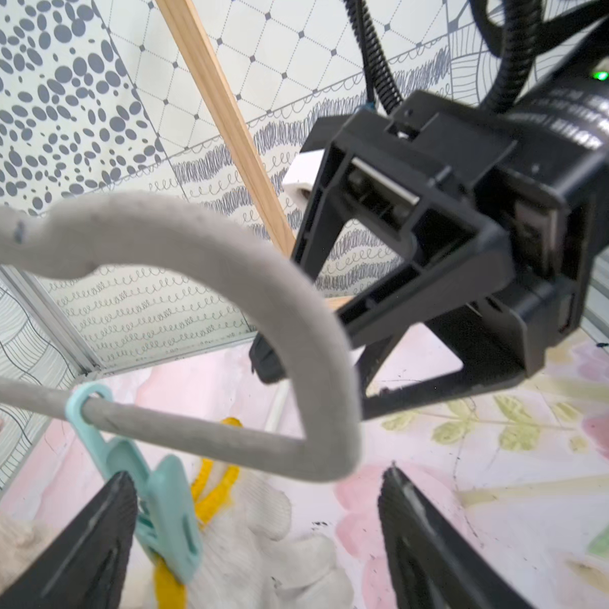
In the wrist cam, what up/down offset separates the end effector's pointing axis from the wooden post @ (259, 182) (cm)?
1.8 up

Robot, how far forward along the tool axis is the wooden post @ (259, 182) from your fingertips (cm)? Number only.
35.3

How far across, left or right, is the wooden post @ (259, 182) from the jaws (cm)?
0.2 to the right

